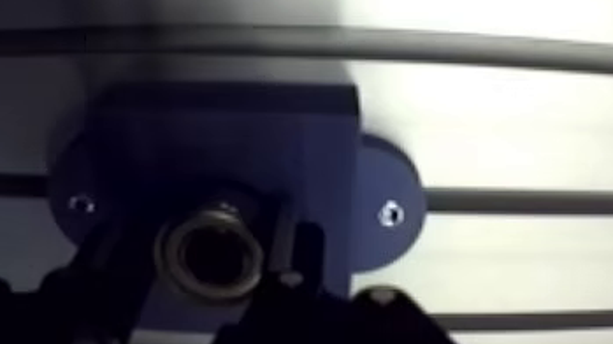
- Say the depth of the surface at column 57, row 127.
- 0.203 m.
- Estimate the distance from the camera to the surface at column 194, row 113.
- 0.176 m.
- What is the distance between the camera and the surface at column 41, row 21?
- 0.188 m.
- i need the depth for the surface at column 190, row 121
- 0.177 m.
